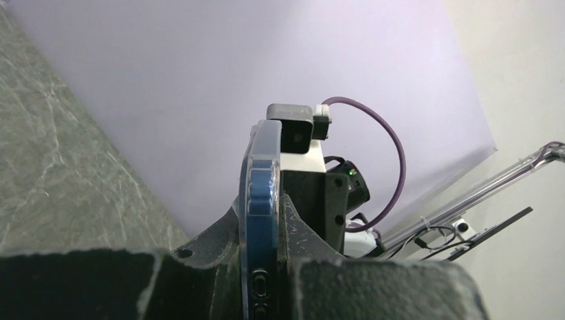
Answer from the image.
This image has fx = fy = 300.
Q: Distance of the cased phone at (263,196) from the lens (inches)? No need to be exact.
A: 3 inches
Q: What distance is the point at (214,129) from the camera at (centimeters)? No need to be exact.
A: 75 centimeters
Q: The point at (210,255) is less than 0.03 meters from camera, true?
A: Nope
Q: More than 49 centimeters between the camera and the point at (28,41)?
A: Yep
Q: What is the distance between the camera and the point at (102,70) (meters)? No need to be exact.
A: 0.71 meters
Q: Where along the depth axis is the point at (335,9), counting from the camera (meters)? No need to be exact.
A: 0.72 meters
